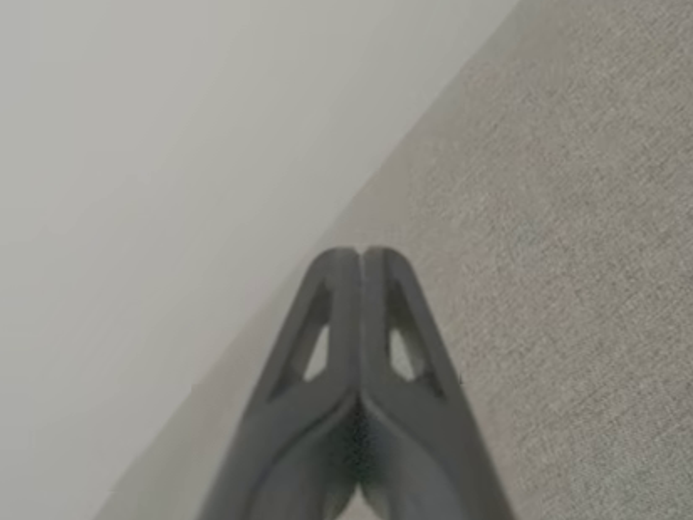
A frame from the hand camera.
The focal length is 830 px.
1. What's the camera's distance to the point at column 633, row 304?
The point at column 633, row 304 has a depth from the camera of 9.2 inches.
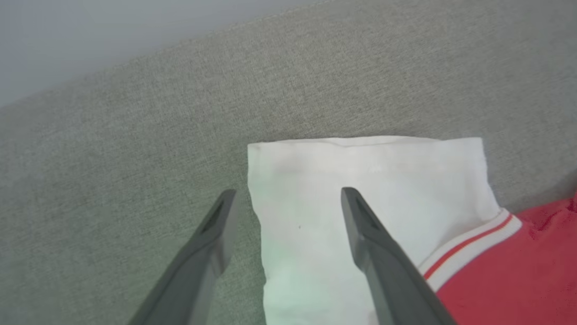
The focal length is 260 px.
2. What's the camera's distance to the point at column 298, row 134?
The point at column 298, row 134 has a depth from the camera of 7.3 inches.
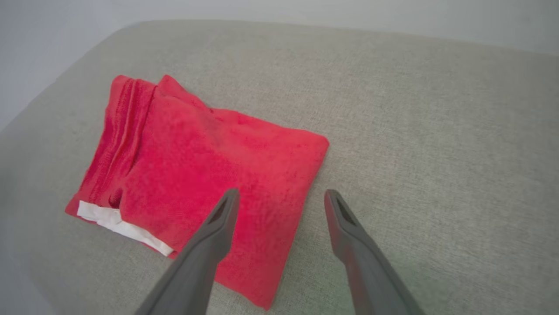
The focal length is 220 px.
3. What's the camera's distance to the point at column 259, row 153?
The point at column 259, row 153 has a depth from the camera of 7.0 inches.
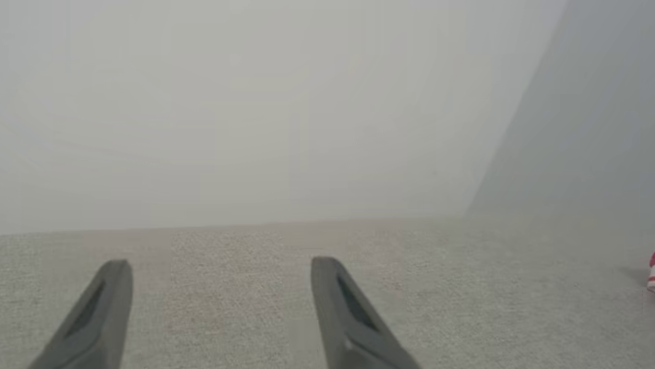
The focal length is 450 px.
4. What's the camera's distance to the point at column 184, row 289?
The point at column 184, row 289 has a depth from the camera of 9.8 inches.
